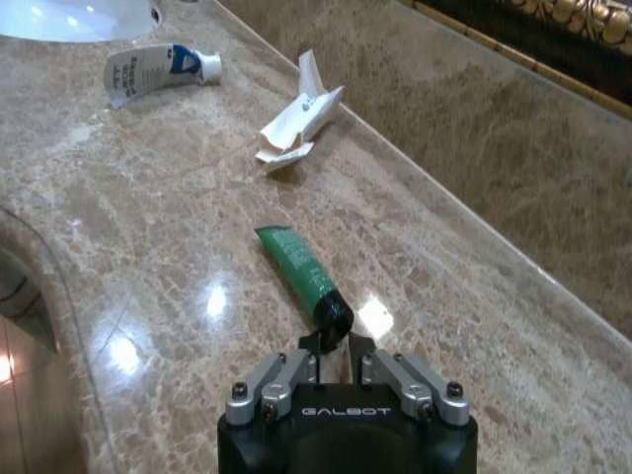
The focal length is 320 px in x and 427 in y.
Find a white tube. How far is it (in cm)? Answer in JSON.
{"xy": [154, 69], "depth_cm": 38.6}
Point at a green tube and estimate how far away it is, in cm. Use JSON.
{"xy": [296, 264], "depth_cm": 24.3}
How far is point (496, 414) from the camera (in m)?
0.22
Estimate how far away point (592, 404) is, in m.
0.24
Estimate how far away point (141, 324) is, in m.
0.21
